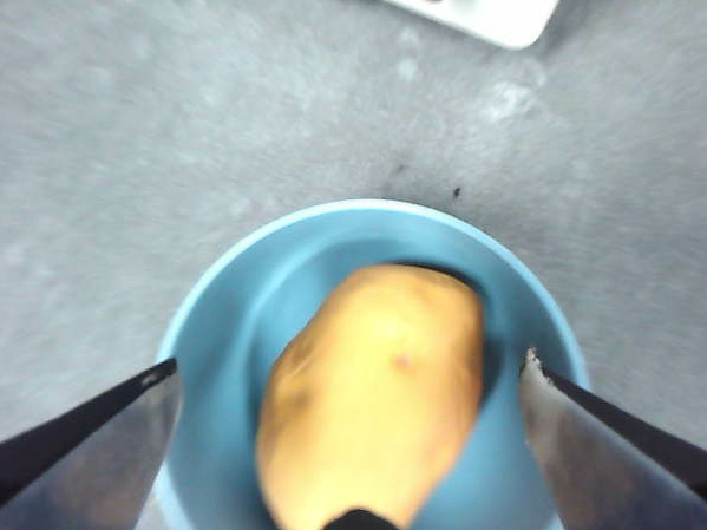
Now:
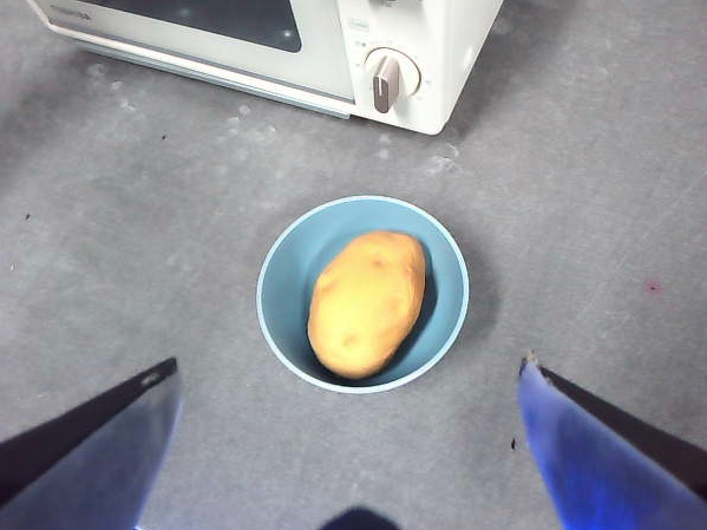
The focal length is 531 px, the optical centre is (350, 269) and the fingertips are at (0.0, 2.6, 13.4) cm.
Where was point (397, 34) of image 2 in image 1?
out of view
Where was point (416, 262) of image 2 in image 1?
[473, 349]
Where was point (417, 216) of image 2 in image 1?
[470, 241]
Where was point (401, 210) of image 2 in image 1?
[442, 230]
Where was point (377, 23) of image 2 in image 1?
out of view
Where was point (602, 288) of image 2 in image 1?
out of view
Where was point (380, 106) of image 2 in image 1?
out of view
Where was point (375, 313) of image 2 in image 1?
[396, 472]
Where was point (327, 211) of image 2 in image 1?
[297, 222]
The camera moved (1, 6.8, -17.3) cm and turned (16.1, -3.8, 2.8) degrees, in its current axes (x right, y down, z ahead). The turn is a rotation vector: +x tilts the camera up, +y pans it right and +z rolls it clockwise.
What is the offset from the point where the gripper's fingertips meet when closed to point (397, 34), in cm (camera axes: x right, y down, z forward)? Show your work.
Match in image 1: out of view, so can't triangulate
Depth by eye ≈ 30.0 cm
Right of the camera = (x - centre x) · depth / focal length = (397 - 350) · 30.0 / 531 = 2.7 cm
Down from the camera = (y - centre y) · depth / focal length = (34 - 269) · 30.0 / 531 = -13.3 cm
From the fingertips = (right, down, depth) - fingertips = (2.7, -13.3, 30.0) - (0.0, 2.6, 13.4) = (2.7, -15.9, 16.6) cm
If I closed now, would that point be between the fingertips? no
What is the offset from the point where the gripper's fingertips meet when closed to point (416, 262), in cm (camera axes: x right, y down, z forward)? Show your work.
Match in image 1: (473, 349)
Lens distortion: small
With the camera's turn undone = (473, 349) rotated by (-16.1, 3.8, -2.8) degrees = (532, 508)
Disparity in y = 508 - 262 = 246 px
Pixels from centre = 508 - 269 = 239 px
Depth = (focal length · move down - pixels from centre · move ahead) / disparity = (531 · 6.8 - 239 · (-17.3)) / 246 = (3610.8 - (-4134.7)) / 246 = 7745.5 / 246 = 31.5 cm
Right of the camera = (x - centre x) · depth / focal length = (416 - 350) · 31.5 / 531 = 3.9 cm
Down from the camera = (y - centre y) · depth / focal length = (262 - 269) · 31.5 / 531 = -0.4 cm
From the fingertips = (right, down, depth) - fingertips = (3.9, -0.4, 31.5) - (0.0, 2.6, 13.4) = (3.9, -3.0, 18.1) cm
If I closed now, would that point be between the fingertips? no
